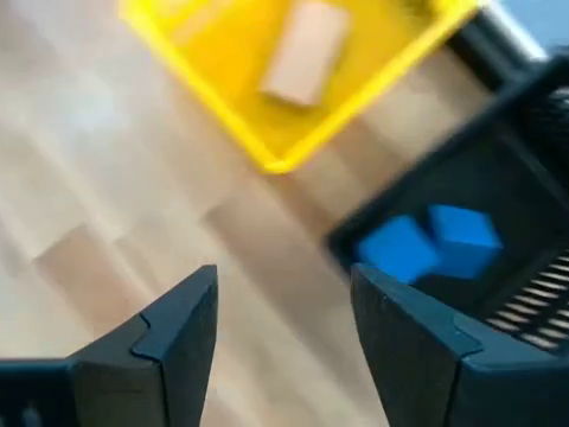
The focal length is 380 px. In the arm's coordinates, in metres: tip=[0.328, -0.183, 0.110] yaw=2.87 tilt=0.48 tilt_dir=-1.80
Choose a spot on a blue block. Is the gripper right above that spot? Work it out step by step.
Blue block: at (396, 249)
Going straight down, the gripper lands at: (272, 270)
Error right in the image ≈ 0.061 m
Error up in the image ≈ 0.011 m
Image right, in the arm's axes = (cos(yaw), sin(yaw)) = (cos(2.87), sin(2.87)) = (-0.963, 0.268)
Image up, in the arm's axes = (-sin(yaw), cos(yaw)) = (-0.268, -0.963)
Move = error right · image right + error up · image up = 0.061 · (-0.963, 0.268) + 0.011 · (-0.268, -0.963) = (-0.062, 0.006) m
Goal = tip + move = (0.328, -0.183) + (-0.062, 0.006) = (0.266, -0.177) m
Distance to move = √((-0.062)² + 0.006²) = 0.062 m
Lined up (within 0.02 m)? 0.062 ≥ 0.02, so no
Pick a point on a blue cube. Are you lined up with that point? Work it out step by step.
Blue cube: at (467, 241)
Going straight down, the gripper lands at: (272, 270)
Error right in the image ≈ 0.104 m
Error up in the image ≈ 0.015 m
Image right, in the arm's axes = (cos(yaw), sin(yaw)) = (cos(2.87), sin(2.87)) = (-0.963, 0.268)
Image up, in the arm's axes = (-sin(yaw), cos(yaw)) = (-0.268, -0.963)
Move = error right · image right + error up · image up = 0.104 · (-0.963, 0.268) + 0.015 · (-0.268, -0.963) = (-0.104, 0.013) m
Goal = tip + move = (0.328, -0.183) + (-0.104, 0.013) = (0.224, -0.170) m
Distance to move = √((-0.104)² + 0.013²) = 0.105 m
Lined up (within 0.02 m)? 0.105 ≥ 0.02, so no
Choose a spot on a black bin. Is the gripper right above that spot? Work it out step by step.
Black bin: at (528, 167)
Going straight down, the gripper lands at: (272, 270)
Error right in the image ≈ 0.154 m
Error up in the image ≈ 0.061 m
Image right, in the arm's axes = (cos(yaw), sin(yaw)) = (cos(2.87), sin(2.87)) = (-0.963, 0.268)
Image up, in the arm's axes = (-sin(yaw), cos(yaw)) = (-0.268, -0.963)
Move = error right · image right + error up · image up = 0.154 · (-0.963, 0.268) + 0.061 · (-0.268, -0.963) = (-0.165, -0.017) m
Goal = tip + move = (0.328, -0.183) + (-0.165, -0.017) = (0.163, -0.200) m
Distance to move = √((-0.165)² + (-0.017)²) = 0.166 m
Lined up (within 0.02 m)? 0.166 ≥ 0.02, so no
